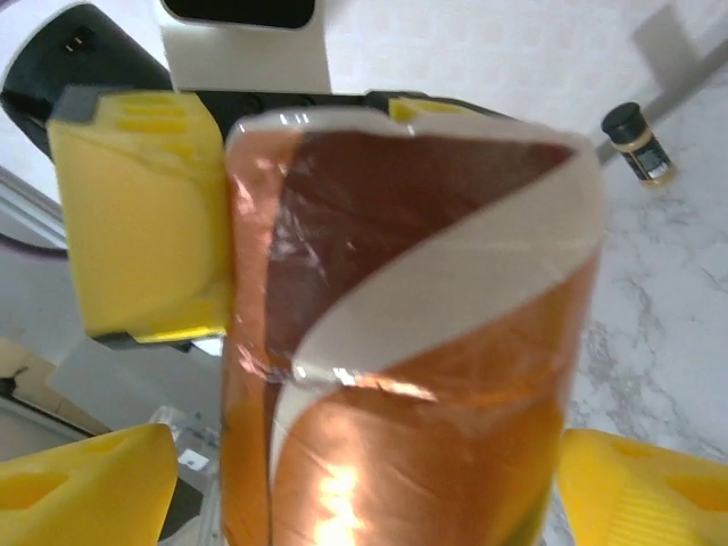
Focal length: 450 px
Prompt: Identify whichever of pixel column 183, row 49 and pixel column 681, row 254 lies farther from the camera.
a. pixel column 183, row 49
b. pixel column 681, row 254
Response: b

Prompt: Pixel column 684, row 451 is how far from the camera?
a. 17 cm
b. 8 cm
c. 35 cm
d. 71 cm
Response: c

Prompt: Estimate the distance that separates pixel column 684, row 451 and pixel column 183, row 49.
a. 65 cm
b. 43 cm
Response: b

